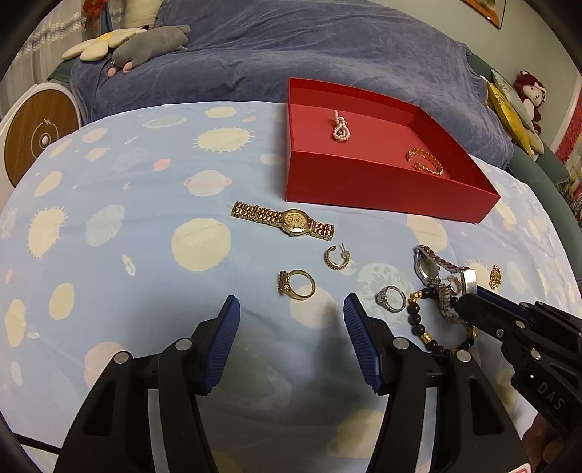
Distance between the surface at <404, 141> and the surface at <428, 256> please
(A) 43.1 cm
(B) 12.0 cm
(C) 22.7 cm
C
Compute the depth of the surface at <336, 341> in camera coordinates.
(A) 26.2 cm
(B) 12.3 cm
B
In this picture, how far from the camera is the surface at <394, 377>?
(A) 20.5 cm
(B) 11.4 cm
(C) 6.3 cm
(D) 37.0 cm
C
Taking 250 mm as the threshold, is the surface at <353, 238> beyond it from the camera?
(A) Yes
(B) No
B
